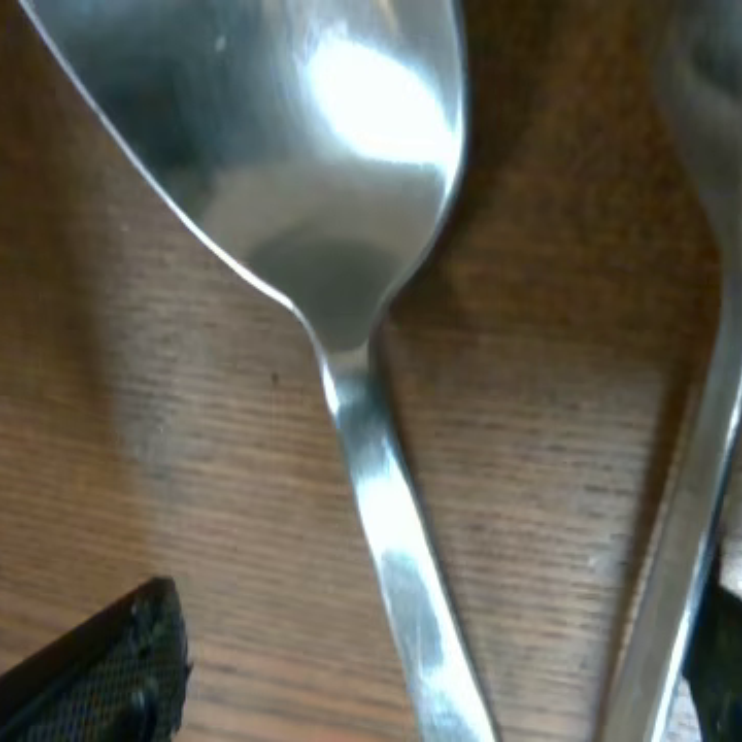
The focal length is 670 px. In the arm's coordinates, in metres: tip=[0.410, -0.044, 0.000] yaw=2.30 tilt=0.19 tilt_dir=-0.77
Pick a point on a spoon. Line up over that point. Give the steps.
Spoon: pixel (281, 106)
Going straight down, the gripper lands at: (438, 572)
Gap right in the image ~ -0.017 m
Gap up in the image ~ 0.067 m
Image right, in the arm's axes = (cos(yaw), sin(yaw)) = (cos(2.30), sin(2.30)) = (-0.666, 0.746)
Image up, in the arm's axes = (-sin(yaw), cos(yaw)) = (-0.746, -0.666)
Move = gap right * image right + gap up * image up = -0.017 * (-0.666, 0.746) + 0.067 * (-0.746, -0.666) = (-0.039, -0.057) m
Goal = tip + move = (0.410, -0.044) + (-0.039, -0.057) = (0.371, -0.101) m
Length of the move = sqrt((-0.039)**2 + (-0.057)**2) = 0.069 m
Lined up before moving (within 0.02 m)? 0.069 >= 0.02, so no
